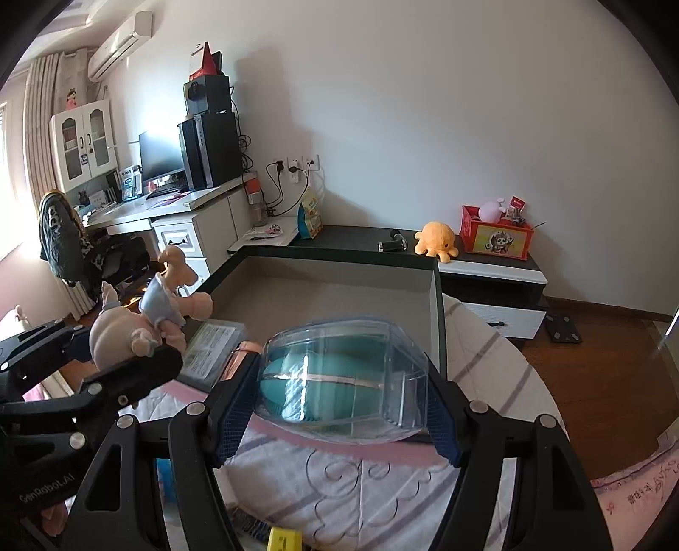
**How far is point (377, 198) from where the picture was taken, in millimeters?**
1254 mm

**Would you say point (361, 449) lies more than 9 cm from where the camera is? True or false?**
True

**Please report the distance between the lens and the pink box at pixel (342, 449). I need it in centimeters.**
17.8 cm

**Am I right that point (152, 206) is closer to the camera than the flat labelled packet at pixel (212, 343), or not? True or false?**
False

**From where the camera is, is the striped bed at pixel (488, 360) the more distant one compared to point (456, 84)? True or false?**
False

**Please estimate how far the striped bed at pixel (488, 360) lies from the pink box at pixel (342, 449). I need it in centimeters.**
17.8 cm

